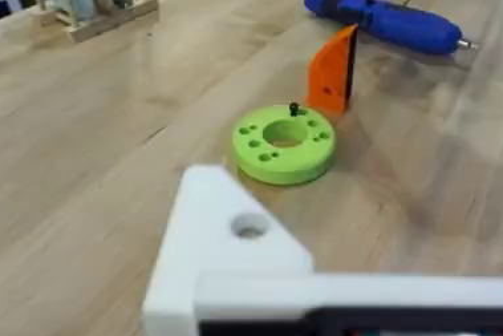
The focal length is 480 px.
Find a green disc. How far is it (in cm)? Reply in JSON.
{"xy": [284, 142], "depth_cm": 43.0}
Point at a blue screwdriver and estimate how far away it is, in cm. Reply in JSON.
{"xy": [414, 28], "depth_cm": 55.5}
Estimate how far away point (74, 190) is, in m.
0.378
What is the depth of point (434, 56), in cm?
57.5
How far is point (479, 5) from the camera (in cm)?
70.1
